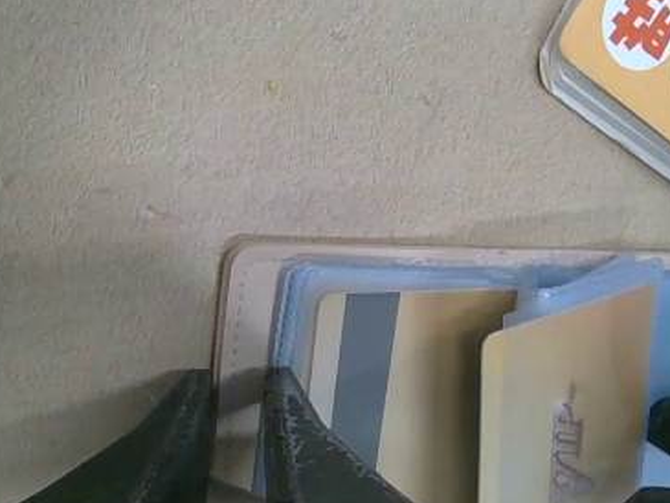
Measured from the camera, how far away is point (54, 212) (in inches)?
4.98

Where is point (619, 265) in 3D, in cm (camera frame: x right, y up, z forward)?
(7.2, -0.4, 18.6)

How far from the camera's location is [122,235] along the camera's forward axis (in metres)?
0.13

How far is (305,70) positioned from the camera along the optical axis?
0.14 metres

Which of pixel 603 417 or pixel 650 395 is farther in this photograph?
pixel 650 395

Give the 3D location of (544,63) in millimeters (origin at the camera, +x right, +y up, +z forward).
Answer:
(46, 42, 162)

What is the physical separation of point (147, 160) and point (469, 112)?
0.233ft

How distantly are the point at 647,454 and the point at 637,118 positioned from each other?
0.09 metres

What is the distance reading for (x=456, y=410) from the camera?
175mm

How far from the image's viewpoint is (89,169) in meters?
0.13

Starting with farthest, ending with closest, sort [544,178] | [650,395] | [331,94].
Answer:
1. [650,395]
2. [544,178]
3. [331,94]

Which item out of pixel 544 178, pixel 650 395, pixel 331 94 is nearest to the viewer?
pixel 331 94

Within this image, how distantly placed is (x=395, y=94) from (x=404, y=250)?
0.03 m

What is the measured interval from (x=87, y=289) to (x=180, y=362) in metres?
0.03

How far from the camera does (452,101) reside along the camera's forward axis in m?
0.16

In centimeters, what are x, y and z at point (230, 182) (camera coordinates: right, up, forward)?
(-2.1, 1.4, 14.0)

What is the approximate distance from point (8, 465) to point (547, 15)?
148mm

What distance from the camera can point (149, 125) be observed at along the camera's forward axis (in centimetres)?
13.0

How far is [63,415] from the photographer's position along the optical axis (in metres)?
0.14

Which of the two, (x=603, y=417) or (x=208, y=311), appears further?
(x=603, y=417)

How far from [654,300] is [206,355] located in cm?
11.4

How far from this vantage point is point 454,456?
17.8cm
